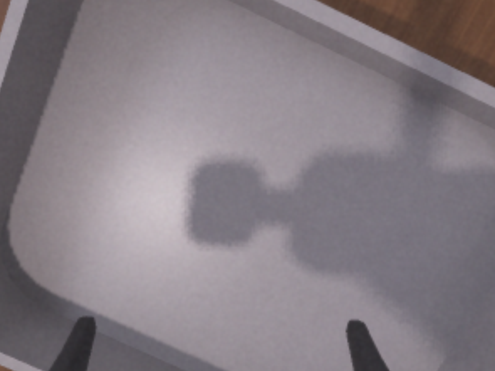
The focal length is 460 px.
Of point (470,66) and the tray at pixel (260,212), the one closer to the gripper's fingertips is the tray.
